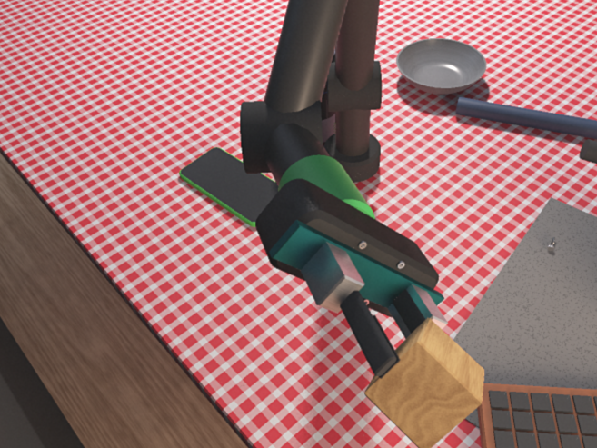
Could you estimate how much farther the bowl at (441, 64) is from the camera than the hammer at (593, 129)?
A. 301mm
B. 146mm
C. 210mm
B
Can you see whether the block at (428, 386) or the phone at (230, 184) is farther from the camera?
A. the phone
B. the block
A
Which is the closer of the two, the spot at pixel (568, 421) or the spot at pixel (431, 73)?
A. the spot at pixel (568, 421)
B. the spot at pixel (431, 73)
A
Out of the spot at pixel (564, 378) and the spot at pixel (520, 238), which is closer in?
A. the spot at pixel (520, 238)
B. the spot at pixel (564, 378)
B
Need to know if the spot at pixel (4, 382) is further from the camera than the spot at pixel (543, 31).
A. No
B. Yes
A
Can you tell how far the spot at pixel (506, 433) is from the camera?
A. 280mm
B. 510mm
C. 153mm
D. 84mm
B
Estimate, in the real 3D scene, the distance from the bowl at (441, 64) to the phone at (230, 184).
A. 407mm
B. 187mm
A
